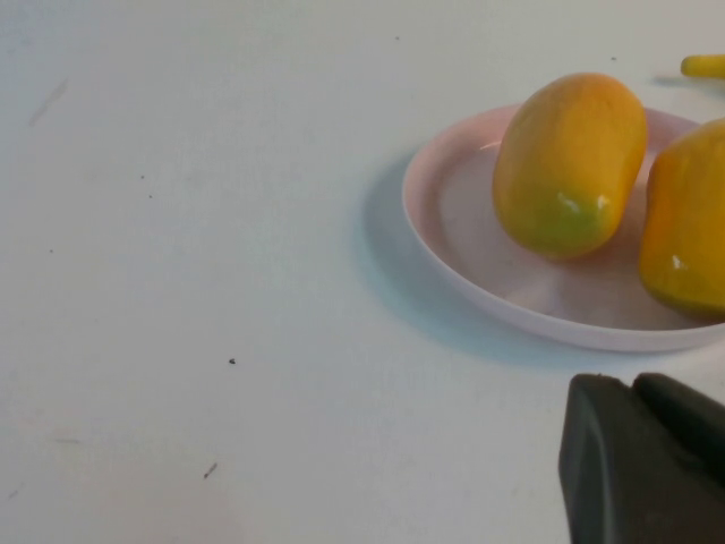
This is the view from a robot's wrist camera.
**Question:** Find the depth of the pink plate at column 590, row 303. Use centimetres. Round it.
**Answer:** About 31 cm.

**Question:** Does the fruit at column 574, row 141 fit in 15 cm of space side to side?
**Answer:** Yes.

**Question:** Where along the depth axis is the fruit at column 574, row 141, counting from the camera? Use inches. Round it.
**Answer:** About 11 in.

